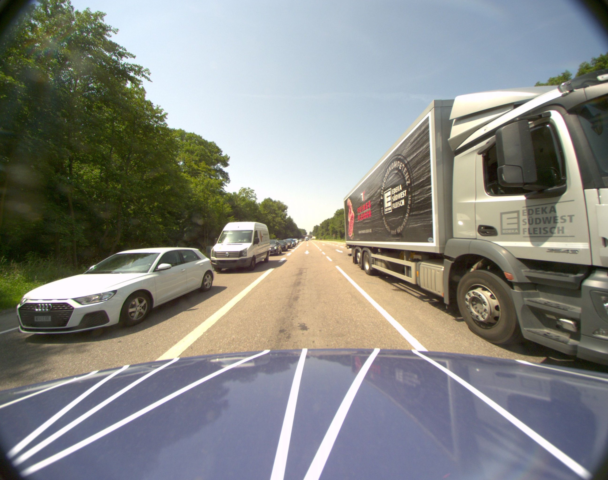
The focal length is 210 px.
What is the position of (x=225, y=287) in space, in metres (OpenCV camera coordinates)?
(-2.91, 1.63, 7.77)

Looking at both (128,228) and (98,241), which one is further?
(128,228)

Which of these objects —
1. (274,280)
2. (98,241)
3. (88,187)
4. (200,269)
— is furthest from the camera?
(98,241)

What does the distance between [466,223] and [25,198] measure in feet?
63.4

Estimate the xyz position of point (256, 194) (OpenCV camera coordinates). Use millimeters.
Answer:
(-17183, -17000, 76040)

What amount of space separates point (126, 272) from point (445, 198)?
7494 mm

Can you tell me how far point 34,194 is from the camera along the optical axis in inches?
492

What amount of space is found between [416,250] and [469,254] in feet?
4.10

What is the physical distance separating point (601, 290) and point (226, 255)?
10136 mm

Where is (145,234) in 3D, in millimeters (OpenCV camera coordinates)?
(-12806, -655, 17106)

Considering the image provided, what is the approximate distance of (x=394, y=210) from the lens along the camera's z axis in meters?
5.38

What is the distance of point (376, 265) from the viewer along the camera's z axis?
7409 millimetres

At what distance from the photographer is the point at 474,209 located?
3069 mm

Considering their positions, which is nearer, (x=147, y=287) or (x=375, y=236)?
(x=147, y=287)

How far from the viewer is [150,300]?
435 centimetres

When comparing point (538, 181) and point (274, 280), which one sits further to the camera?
point (274, 280)

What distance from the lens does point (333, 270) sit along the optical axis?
10712 millimetres

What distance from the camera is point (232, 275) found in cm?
1027

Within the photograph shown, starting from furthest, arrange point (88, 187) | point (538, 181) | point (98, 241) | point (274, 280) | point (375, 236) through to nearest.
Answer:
point (98, 241)
point (88, 187)
point (274, 280)
point (375, 236)
point (538, 181)

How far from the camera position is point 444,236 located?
3819 mm

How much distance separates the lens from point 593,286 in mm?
1919

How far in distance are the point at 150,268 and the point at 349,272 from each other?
7467 mm

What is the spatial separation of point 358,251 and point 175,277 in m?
7.15
